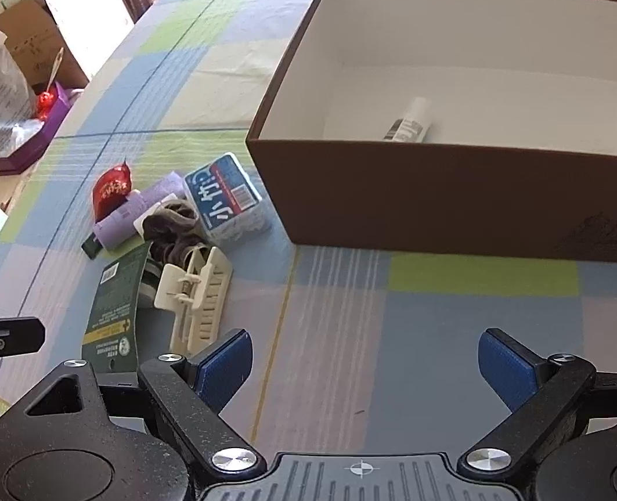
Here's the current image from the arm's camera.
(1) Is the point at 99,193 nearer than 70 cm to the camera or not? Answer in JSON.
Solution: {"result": true}
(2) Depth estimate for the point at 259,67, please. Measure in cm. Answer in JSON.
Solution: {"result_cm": 50.9}
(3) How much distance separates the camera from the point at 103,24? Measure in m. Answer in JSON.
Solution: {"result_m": 1.226}
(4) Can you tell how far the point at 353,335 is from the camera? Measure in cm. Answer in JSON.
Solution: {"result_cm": 30.8}
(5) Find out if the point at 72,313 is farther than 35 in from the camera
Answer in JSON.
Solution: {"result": false}
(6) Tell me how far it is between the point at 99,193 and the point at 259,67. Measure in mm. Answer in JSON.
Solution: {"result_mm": 249}
